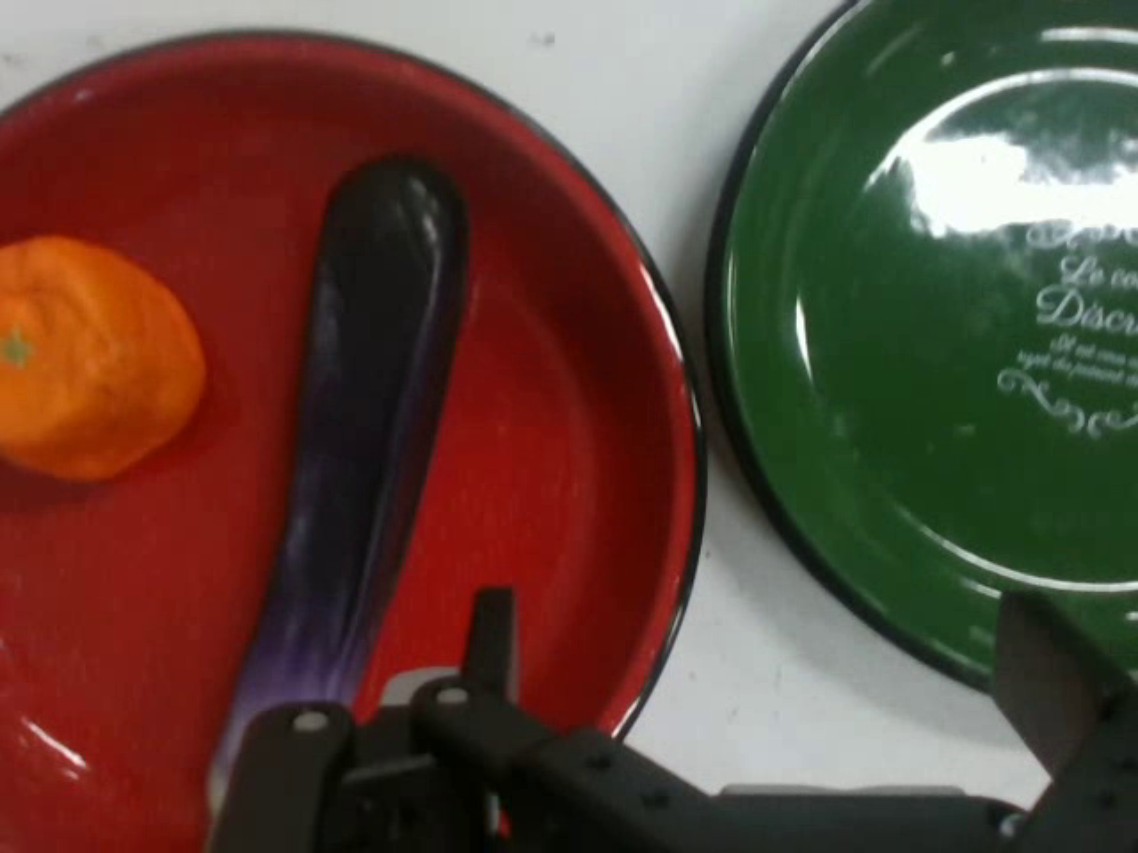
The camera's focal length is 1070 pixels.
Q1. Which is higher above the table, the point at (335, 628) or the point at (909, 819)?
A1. the point at (909, 819)

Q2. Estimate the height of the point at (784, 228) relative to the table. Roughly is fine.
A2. around 16 millimetres

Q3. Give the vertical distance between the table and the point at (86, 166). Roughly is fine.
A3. around 18 millimetres

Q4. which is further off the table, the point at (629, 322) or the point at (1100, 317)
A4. the point at (629, 322)

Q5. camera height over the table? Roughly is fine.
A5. around 318 millimetres

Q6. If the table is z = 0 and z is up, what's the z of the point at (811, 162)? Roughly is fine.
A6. around 17 millimetres

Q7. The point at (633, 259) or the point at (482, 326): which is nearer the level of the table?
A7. the point at (482, 326)

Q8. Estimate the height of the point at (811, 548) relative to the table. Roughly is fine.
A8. around 22 millimetres

